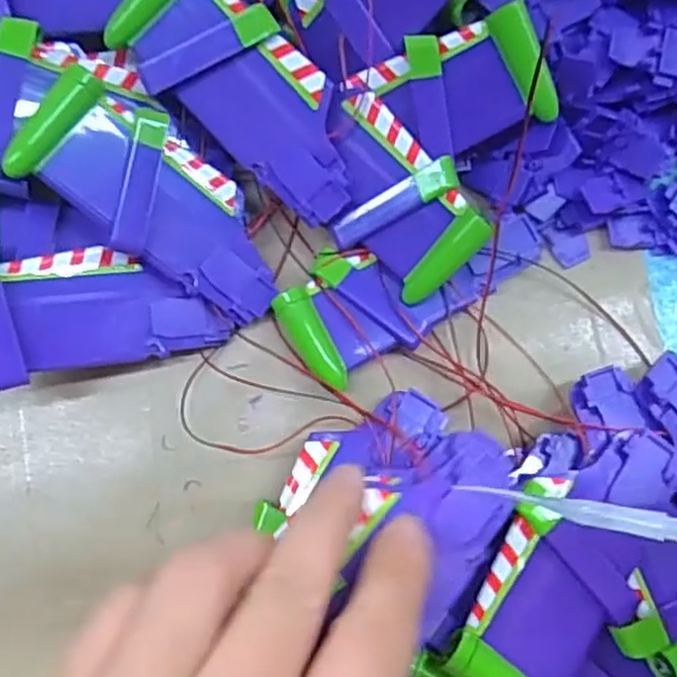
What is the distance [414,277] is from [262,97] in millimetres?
76

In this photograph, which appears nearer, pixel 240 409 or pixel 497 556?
pixel 497 556

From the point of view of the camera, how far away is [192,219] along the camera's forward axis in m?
0.228

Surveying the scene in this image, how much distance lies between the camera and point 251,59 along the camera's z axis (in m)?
0.221

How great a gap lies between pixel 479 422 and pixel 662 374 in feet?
0.198

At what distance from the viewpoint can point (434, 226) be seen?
23.0 centimetres

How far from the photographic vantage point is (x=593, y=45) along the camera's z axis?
0.751 ft

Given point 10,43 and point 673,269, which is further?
point 673,269

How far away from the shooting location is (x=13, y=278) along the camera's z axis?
0.216m

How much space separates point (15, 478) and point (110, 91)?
0.132 meters

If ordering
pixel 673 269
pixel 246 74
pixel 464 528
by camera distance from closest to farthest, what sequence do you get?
pixel 464 528, pixel 246 74, pixel 673 269

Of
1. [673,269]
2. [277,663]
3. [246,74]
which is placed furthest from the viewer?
[673,269]

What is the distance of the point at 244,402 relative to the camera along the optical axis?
245 mm

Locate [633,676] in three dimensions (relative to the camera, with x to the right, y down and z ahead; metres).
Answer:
(0.088, 0.101, 0.211)

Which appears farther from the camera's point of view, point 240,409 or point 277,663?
point 240,409

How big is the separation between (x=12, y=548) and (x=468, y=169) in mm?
204

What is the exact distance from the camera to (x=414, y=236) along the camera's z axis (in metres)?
0.233

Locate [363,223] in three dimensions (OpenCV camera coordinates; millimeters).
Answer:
(8, -38, 234)

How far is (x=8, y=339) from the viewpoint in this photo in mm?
214

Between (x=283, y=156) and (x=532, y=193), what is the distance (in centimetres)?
8.6

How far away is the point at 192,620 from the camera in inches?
5.79

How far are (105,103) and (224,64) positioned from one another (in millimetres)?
38

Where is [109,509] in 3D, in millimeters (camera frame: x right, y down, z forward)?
(-78, 58, 240)
